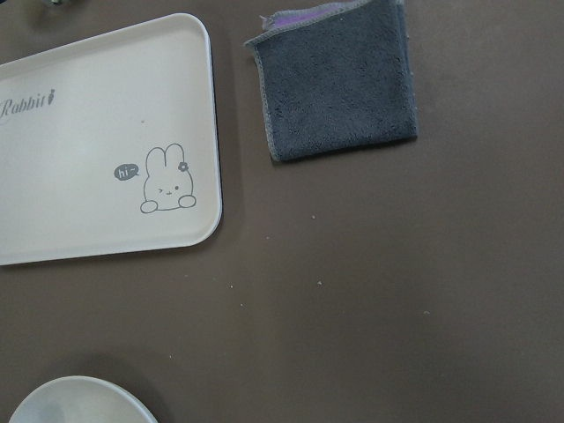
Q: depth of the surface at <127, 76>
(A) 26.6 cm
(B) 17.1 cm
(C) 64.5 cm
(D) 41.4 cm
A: D
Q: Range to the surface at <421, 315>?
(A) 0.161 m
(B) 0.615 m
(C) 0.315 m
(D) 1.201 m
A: C
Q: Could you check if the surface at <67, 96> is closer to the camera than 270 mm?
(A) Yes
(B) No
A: B
